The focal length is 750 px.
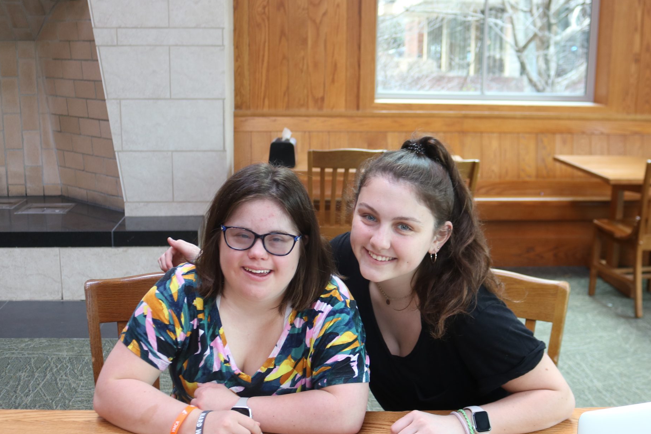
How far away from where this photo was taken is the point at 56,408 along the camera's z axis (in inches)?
109

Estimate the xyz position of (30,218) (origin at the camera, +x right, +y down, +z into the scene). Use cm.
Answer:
(-163, 1, 412)

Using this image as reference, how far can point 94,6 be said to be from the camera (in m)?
3.81

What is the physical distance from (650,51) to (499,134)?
3.78 ft

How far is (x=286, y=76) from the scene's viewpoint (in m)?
4.94

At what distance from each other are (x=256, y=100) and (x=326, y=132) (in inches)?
19.9

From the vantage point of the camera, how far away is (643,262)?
4.95 meters

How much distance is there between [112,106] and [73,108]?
0.51 metres

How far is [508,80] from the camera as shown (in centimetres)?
529

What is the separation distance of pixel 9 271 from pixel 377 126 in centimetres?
245

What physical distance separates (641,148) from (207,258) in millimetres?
4432

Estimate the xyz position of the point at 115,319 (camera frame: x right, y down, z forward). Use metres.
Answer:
(-0.49, 0.24, 1.74)

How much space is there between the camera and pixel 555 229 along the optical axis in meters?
4.98

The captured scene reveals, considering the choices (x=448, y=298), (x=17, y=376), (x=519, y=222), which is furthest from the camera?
(x=519, y=222)

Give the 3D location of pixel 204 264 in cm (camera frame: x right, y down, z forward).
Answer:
(-24, 9, 148)

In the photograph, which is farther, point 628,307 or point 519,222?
point 519,222

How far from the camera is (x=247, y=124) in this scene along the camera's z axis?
494 centimetres

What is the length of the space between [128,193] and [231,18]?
1.33m

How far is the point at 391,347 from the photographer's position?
1.65 meters

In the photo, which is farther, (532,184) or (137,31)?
(532,184)

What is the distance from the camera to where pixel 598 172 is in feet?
13.8

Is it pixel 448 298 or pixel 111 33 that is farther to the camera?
pixel 111 33

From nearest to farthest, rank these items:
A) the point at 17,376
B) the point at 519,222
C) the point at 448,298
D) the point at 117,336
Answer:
the point at 448,298 < the point at 17,376 < the point at 117,336 < the point at 519,222
